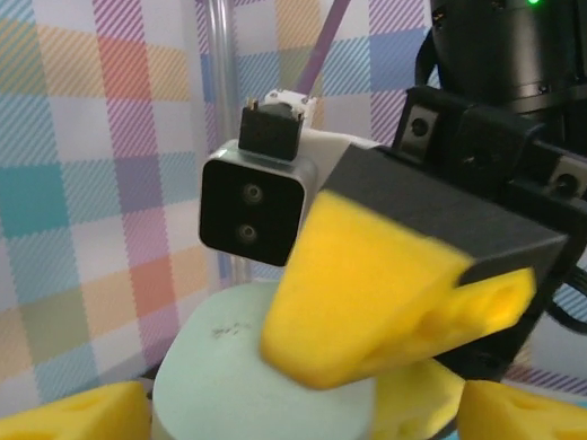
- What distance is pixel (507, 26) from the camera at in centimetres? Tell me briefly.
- 17.2 centimeters from the camera.
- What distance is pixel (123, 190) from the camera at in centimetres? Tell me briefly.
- 70.8 centimeters from the camera.
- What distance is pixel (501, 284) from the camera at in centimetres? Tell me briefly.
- 8.9 centimeters from the camera.
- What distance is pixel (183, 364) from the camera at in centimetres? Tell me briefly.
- 8.3 centimeters from the camera.
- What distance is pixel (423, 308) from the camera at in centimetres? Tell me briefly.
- 7.9 centimeters from the camera.
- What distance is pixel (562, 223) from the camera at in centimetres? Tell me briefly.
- 11.2 centimeters from the camera.
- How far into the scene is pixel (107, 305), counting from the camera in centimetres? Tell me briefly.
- 68.5 centimeters, roughly.
